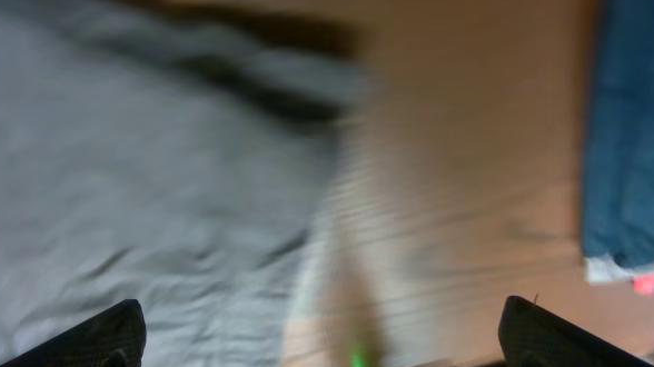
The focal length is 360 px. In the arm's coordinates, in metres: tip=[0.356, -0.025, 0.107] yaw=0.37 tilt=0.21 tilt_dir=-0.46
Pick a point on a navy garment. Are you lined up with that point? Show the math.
Navy garment: at (630, 192)
Where the gripper would land: (288, 138)
Offset right in the image ≈ 0.227 m
Offset up in the image ≈ -0.050 m
Image right, in the arm's axes = (cos(yaw), sin(yaw)) = (cos(0.37), sin(0.37)) = (0.932, 0.362)
Image up, in the arm's axes = (-sin(yaw), cos(yaw)) = (-0.362, 0.932)
Move = offset right · image right + offset up · image up = 0.227 · (0.932, 0.362) + (-0.050) · (-0.362, 0.932) = (0.230, 0.036) m
Goal = tip + move = (0.356, -0.025) + (0.230, 0.036) = (0.586, 0.011) m
Distance to move = √(0.230² + 0.036²) = 0.233 m
Lined up (within 0.02 m)? 0.233 ≥ 0.02, so no
